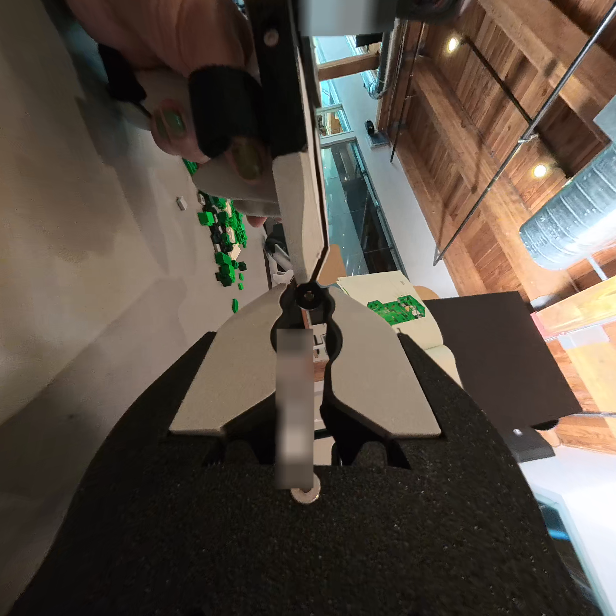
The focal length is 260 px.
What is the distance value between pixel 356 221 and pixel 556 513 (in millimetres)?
4576

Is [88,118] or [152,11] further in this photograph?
[88,118]

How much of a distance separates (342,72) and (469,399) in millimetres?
5913

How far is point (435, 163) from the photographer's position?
458.3 centimetres

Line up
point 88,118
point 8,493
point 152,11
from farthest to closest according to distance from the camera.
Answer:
1. point 88,118
2. point 152,11
3. point 8,493

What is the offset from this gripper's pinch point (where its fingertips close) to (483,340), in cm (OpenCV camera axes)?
(38.5, 8.2, 42.3)

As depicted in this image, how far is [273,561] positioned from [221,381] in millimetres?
44

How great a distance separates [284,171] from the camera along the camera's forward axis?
0.105 metres

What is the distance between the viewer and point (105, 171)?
126 mm

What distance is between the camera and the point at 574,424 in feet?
9.676

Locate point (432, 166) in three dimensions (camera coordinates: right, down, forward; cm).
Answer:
(224.9, -256.2, 466.3)

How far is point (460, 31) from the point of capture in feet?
11.117

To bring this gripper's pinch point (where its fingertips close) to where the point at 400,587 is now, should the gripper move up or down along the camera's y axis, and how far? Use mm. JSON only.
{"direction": "down", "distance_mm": 51}

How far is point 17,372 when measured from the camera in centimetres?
7.3

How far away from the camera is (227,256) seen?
26.6 centimetres

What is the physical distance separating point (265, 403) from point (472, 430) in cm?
5.2

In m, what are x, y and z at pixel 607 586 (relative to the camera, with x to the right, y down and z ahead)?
(2.167, 2.016, 1.870)

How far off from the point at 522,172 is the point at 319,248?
4.058m

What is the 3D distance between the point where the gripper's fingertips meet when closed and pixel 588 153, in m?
3.526

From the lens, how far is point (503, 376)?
540 mm

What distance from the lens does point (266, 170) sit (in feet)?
0.372

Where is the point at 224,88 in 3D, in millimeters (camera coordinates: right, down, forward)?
(-33, -85, 101)

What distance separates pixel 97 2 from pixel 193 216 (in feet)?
0.415

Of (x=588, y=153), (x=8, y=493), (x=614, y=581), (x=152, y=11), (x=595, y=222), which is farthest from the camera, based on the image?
(x=588, y=153)

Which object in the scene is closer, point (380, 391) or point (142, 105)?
point (380, 391)

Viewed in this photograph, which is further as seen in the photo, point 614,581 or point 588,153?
point 588,153

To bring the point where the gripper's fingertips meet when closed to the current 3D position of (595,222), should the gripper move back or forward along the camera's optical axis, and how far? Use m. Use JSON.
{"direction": "forward", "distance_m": 1.441}
